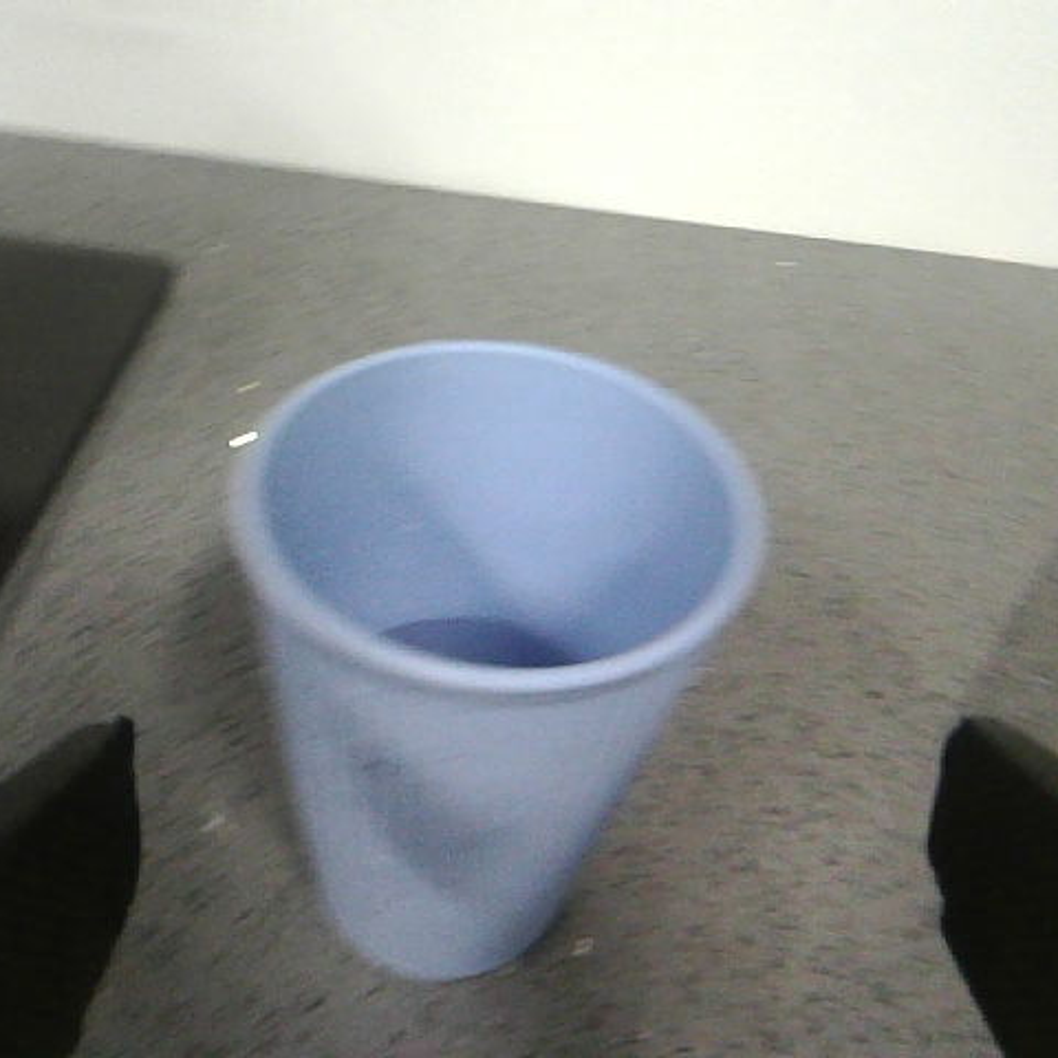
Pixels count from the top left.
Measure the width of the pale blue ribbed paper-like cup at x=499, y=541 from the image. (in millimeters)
75 mm

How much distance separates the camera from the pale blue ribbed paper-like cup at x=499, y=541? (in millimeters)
224 mm

